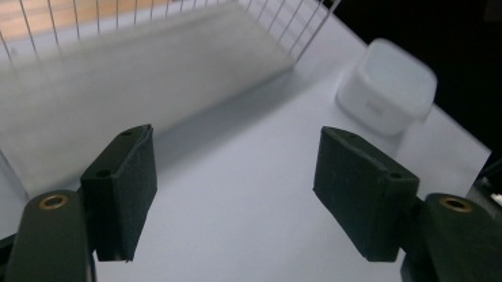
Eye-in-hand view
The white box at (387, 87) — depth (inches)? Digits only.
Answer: 15.4
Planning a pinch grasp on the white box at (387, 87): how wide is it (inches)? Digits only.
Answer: 4.4
